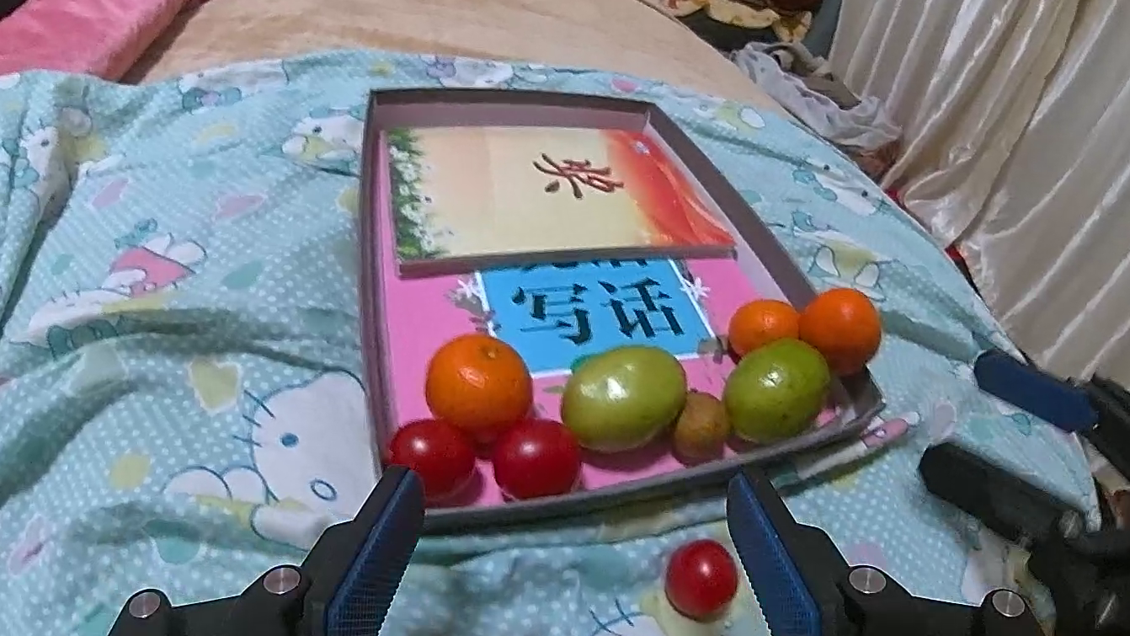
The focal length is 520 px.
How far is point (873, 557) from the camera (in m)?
0.20
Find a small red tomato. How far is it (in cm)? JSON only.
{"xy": [537, 456], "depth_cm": 16.9}
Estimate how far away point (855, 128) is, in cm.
114.4
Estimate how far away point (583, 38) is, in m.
0.60
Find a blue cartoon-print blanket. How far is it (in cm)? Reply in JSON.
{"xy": [144, 403], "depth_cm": 16.3}
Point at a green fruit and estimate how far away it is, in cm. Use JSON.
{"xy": [626, 395], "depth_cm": 18.8}
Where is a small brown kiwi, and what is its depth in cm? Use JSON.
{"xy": [700, 430], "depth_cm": 19.9}
